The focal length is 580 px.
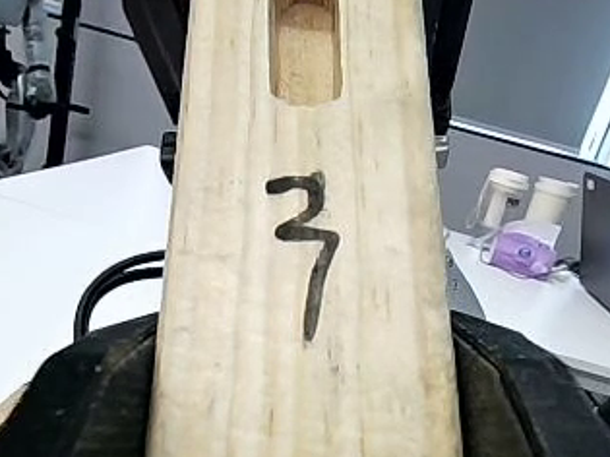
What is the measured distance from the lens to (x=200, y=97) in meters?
0.10

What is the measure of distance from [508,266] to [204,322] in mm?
1152

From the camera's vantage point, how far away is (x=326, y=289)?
0.08m

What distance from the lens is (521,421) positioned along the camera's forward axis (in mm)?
62

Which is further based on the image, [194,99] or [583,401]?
[194,99]

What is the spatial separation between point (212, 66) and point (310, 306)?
45 millimetres

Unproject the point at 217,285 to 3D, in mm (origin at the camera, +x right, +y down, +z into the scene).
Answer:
(-12, 8, 81)

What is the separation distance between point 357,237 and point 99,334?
0.126 feet

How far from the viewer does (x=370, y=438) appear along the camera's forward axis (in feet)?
0.23

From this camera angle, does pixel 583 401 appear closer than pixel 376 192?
Yes

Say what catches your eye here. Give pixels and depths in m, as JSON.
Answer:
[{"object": "leg", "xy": [310, 274], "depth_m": 0.082}]

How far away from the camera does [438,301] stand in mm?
80

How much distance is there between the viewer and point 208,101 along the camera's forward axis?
9.6 cm

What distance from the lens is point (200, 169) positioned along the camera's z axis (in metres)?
0.09

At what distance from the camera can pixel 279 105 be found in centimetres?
9.5

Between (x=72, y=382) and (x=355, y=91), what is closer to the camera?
(x=72, y=382)

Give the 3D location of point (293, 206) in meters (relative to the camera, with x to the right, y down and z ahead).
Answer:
(-0.002, -0.003, 0.087)
